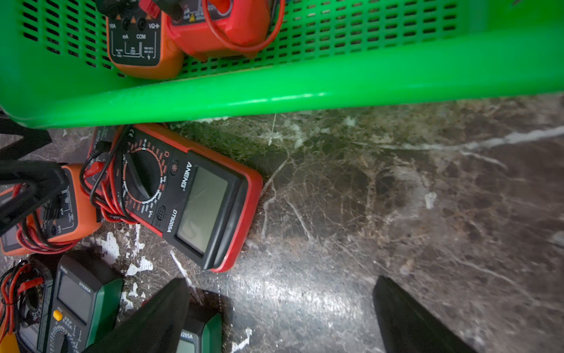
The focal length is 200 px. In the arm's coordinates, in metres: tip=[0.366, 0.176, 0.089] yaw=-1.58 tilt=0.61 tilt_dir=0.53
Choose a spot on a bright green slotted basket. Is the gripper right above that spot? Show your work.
Bright green slotted basket: at (408, 65)
Where the gripper would land: (311, 246)
Gap right in the image ≈ 0.049 m
Gap up in the image ≈ 0.080 m
Image right, in the arm's axes = (cos(yaw), sin(yaw)) = (cos(-1.58), sin(-1.58)) = (-0.009, -1.000)
Image up, in the arm's axes = (-sin(yaw), cos(yaw)) = (1.000, -0.009)
Move = gap right * image right + gap up * image up = 0.049 * (-0.009, -1.000) + 0.080 * (1.000, -0.009) = (0.080, -0.050) m
Target = tip + move = (0.366, 0.176) + (0.080, -0.050) = (0.446, 0.126) m
Length of the move = sqrt(0.080^2 + (-0.050)^2) = 0.094 m
Lined up (within 0.02 m)? 0.094 >= 0.02, so no
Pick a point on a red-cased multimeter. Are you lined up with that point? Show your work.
Red-cased multimeter: at (191, 194)
Where the gripper would land: (311, 246)
Gap right in the image ≈ -0.095 m
Gap up in the image ≈ 0.039 m
Image right, in the arm's axes = (cos(yaw), sin(yaw)) = (cos(-1.58), sin(-1.58)) = (-0.009, -1.000)
Image up, in the arm's axes = (-sin(yaw), cos(yaw)) = (1.000, -0.009)
Move = gap right * image right + gap up * image up = -0.095 * (-0.009, -1.000) + 0.039 * (1.000, -0.009) = (0.040, 0.095) m
Target = tip + move = (0.366, 0.176) + (0.040, 0.095) = (0.406, 0.271) m
Length of the move = sqrt(0.040^2 + 0.095^2) = 0.103 m
Lined up (within 0.02 m)? 0.103 >= 0.02, so no
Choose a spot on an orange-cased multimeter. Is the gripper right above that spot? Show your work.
Orange-cased multimeter: at (69, 217)
Where the gripper would land: (311, 246)
Gap right in the image ≈ -0.253 m
Gap up in the image ≈ 0.013 m
Image right, in the arm's axes = (cos(yaw), sin(yaw)) = (cos(-1.58), sin(-1.58)) = (-0.009, -1.000)
Image up, in the arm's axes = (-sin(yaw), cos(yaw)) = (1.000, -0.009)
Move = gap right * image right + gap up * image up = -0.253 * (-0.009, -1.000) + 0.013 * (1.000, -0.009) = (0.015, 0.253) m
Target = tip + move = (0.366, 0.176) + (0.015, 0.253) = (0.381, 0.429) m
Length of the move = sqrt(0.015^2 + 0.253^2) = 0.253 m
Lined up (within 0.02 m)? 0.253 >= 0.02, so no
